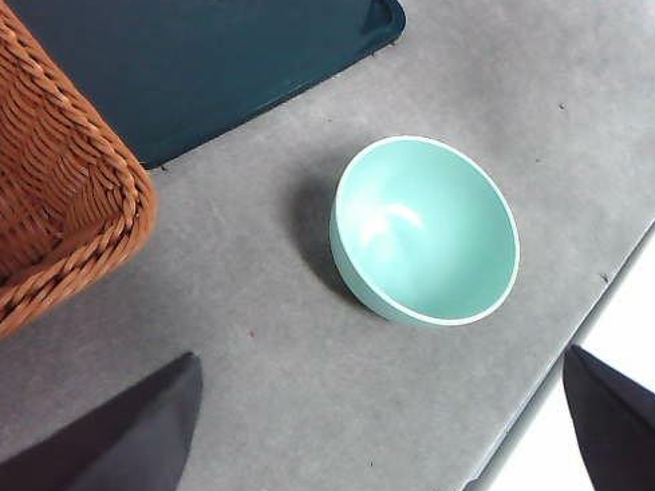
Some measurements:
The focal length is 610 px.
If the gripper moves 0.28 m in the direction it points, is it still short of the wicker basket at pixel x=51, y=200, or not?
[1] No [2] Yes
1
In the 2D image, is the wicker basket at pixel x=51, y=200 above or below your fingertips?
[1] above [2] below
1
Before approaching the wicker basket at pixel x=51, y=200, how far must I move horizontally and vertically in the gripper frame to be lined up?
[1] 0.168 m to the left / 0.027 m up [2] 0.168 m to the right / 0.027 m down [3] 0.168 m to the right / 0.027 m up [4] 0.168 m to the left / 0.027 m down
4
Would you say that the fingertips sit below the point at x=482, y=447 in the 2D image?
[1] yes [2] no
2
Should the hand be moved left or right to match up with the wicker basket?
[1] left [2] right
1
